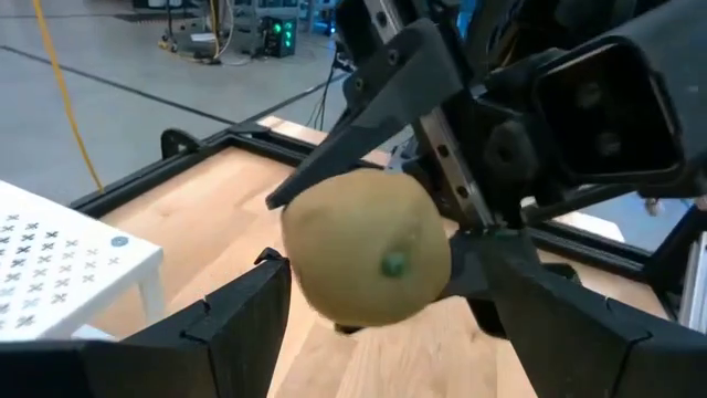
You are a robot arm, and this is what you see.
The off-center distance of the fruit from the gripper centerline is 0.008 meters to the left.
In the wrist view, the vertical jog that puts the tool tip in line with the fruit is 0.017 meters up.
